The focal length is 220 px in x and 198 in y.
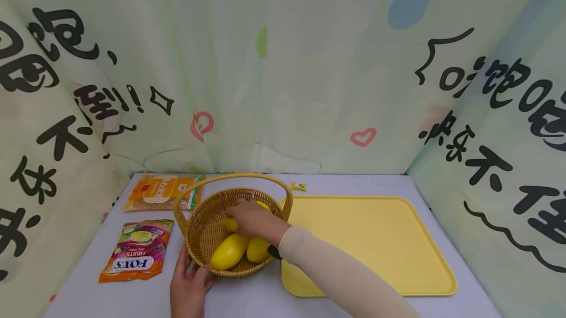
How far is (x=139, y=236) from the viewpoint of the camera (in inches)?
21.99

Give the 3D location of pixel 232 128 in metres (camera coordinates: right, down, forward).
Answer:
(-0.129, -0.102, 0.652)

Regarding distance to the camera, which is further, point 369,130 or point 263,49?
point 369,130

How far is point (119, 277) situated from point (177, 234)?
6.01 inches

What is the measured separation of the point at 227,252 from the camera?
518 mm

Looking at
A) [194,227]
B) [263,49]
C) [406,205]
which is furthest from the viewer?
[406,205]

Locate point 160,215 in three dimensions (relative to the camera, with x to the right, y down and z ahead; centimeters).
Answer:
(-34.1, 18.7, 64.1)

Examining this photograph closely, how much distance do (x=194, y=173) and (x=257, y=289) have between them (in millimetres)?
449

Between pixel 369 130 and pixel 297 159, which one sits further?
pixel 297 159

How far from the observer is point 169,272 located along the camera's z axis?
524 millimetres

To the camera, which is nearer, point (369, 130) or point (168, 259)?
point (168, 259)

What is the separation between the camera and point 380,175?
0.841m

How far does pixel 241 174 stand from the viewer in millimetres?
406

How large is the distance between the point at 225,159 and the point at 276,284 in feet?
1.402

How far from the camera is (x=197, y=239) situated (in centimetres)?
57.7

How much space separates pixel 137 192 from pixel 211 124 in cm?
32.5

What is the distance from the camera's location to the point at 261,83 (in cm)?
56.8

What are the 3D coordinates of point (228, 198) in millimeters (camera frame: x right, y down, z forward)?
(-142, 134, 650)

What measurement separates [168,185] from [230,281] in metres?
0.361

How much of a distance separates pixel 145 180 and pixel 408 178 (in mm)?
920

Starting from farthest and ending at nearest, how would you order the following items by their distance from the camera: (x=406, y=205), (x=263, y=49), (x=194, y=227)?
1. (x=406, y=205)
2. (x=194, y=227)
3. (x=263, y=49)

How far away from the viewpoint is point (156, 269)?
52.2 cm

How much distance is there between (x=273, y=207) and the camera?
61.8 cm
